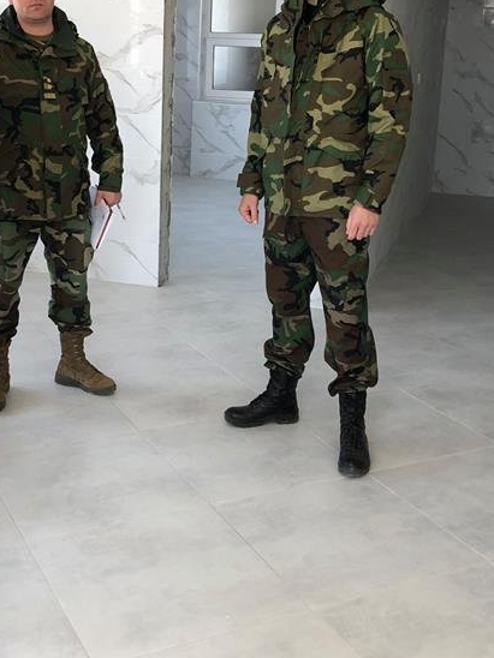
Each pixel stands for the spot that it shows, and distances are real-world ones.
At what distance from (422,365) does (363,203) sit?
144 cm

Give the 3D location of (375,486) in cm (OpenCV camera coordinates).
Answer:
(40, 49, 284)

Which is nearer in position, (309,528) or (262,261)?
(309,528)

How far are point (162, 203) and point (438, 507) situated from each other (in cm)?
267

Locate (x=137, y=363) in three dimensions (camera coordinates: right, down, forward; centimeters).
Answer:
(-46, 14, 377)

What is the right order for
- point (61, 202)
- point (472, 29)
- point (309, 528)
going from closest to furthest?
point (309, 528)
point (61, 202)
point (472, 29)

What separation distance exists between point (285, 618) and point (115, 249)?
10.2 ft

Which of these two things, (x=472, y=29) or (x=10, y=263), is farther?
(x=472, y=29)

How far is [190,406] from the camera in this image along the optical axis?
3354 millimetres

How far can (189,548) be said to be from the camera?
246 cm

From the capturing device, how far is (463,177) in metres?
8.45

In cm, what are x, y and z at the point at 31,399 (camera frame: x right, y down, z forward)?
(-81, 26, 335)

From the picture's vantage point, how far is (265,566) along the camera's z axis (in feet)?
7.88

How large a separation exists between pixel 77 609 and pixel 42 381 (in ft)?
4.84

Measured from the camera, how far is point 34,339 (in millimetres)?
3983

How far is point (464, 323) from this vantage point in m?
4.51

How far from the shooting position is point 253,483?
9.24 ft

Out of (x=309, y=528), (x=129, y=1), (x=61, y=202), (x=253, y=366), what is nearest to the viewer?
(x=309, y=528)

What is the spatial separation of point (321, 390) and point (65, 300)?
1.06 metres

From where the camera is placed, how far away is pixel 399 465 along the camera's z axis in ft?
9.82

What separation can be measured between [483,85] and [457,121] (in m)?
0.40

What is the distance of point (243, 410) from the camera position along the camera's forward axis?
3.21 metres

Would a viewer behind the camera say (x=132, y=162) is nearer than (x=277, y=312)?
No
